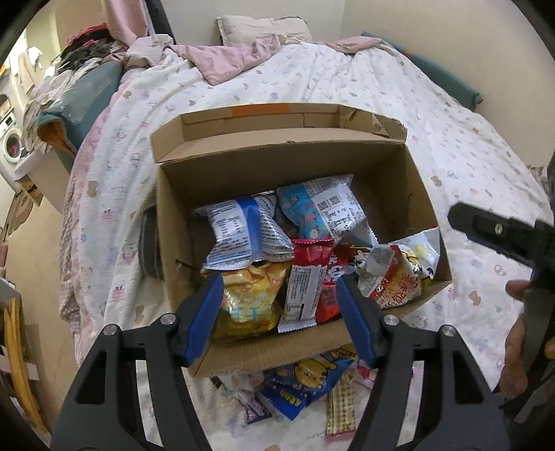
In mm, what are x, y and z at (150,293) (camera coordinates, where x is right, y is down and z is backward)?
(-170, 93, -235)

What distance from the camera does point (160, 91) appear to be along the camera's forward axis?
1.291ft

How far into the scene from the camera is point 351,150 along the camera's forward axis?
221 mm

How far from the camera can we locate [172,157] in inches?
6.91

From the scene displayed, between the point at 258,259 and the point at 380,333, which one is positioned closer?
the point at 380,333

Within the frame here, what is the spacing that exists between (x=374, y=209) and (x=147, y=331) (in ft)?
1.033

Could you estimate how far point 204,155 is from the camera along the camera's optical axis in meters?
0.175

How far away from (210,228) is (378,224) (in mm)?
238

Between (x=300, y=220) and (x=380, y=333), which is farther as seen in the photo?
(x=300, y=220)

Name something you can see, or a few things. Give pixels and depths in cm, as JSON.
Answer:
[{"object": "light blue bag", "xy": [319, 208], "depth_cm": 21.9}, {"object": "bed", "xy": [399, 115], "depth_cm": 45.7}, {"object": "yellow bag", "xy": [250, 298], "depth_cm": 19.1}, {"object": "red packet", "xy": [305, 278], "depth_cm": 19.1}, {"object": "cardboard box", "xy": [278, 167], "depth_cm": 22.3}]

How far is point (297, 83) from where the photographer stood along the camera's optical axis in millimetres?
507

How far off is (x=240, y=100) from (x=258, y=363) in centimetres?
53.2

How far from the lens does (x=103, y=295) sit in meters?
0.208

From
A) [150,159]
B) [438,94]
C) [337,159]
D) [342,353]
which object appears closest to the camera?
[342,353]

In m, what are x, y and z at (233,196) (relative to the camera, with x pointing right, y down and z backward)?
(-0.055, -0.033, -0.257)

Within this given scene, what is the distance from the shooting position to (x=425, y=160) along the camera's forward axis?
0.370 meters

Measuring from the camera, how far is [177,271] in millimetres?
165

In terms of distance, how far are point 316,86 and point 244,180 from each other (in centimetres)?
47.6
